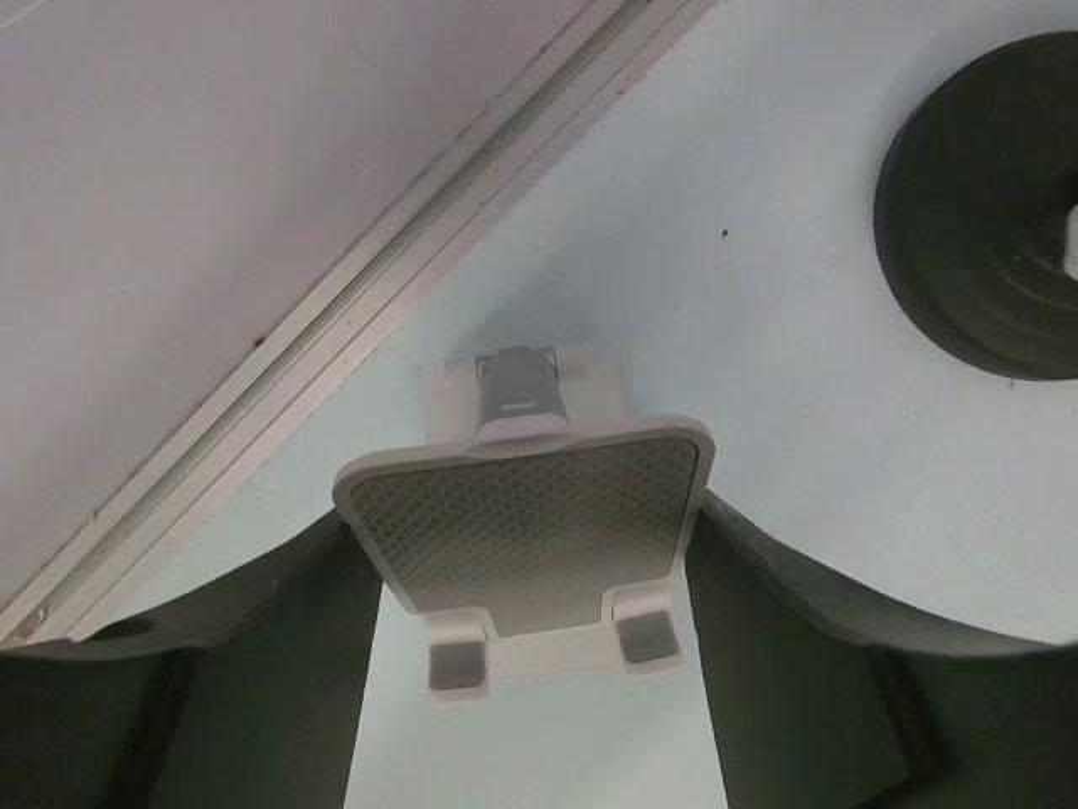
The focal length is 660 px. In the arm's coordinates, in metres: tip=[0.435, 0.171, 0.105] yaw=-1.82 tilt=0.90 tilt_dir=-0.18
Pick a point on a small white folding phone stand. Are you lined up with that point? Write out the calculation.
Small white folding phone stand: at (533, 530)
Going straight down, the gripper lands at: (536, 488)
Error right in the image ≈ 0.001 m
Error up in the image ≈ -0.006 m
Image right, in the arm's axes = (cos(yaw), sin(yaw)) = (cos(-1.82), sin(-1.82)) = (-0.247, -0.969)
Image up, in the arm's axes = (-sin(yaw), cos(yaw)) = (0.969, -0.247)
Move = error right × image right + error up × image up = 0.001 × (-0.247, -0.969) + (-0.006) × (0.969, -0.247) = (-0.006, 0.001) m
New position = tip + move = (0.435, 0.171) + (-0.006, 0.001) = (0.429, 0.172) m
Distance to move = √((-0.006)² + 0.001²) = 0.006 m
Lined up (within 0.02 m)? 0.006 < 0.02, so yes
